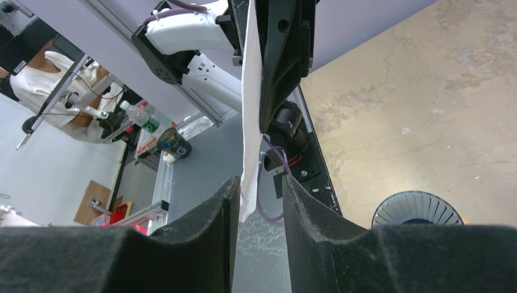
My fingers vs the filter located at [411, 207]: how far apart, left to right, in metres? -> right by 0.191 metres
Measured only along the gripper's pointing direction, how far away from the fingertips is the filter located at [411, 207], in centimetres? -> about 7.2 centimetres
